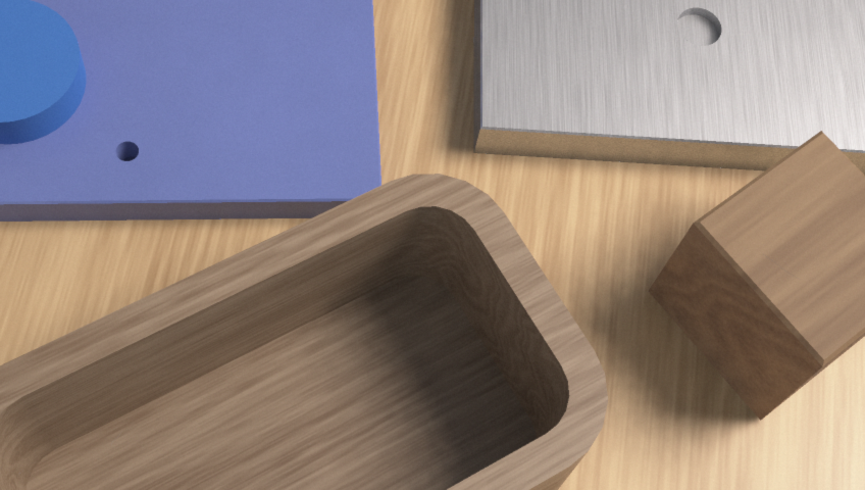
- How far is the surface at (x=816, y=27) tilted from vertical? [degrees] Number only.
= 90
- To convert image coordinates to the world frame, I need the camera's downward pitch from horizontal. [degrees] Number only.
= 65
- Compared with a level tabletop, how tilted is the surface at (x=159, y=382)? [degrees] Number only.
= 90
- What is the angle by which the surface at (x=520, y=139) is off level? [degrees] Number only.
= 90
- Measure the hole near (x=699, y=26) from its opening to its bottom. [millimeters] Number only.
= 3
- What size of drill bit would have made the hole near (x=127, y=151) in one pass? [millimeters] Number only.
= 6
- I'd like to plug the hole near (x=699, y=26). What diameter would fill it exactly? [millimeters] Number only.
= 12
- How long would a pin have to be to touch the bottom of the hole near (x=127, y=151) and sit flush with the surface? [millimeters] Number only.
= 8
